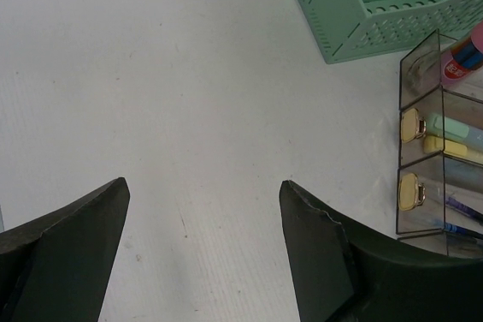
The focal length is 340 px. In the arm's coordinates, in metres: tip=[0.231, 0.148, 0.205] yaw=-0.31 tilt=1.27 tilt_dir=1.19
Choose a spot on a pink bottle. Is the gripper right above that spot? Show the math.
Pink bottle: pixel (468, 54)
Going straight down, the gripper lands at: (170, 239)
Error right in the picture ≈ 0.302 m
Error up in the picture ≈ 0.190 m
Picture right, in the arm's axes = (cos(yaw), sin(yaw)) = (cos(-0.31), sin(-0.31)) = (0.952, -0.305)
Picture up, in the arm's axes = (-sin(yaw), cos(yaw)) = (0.305, 0.952)
Move = error right * picture right + error up * picture up = 0.302 * (0.952, -0.305) + 0.190 * (0.305, 0.952) = (0.345, 0.089) m
Target = tip + move = (0.231, 0.148) + (0.345, 0.089) = (0.576, 0.237) m
Distance to move = sqrt(0.345^2 + 0.089^2) = 0.356 m
Lined up (within 0.02 m)? 0.356 >= 0.02, so no
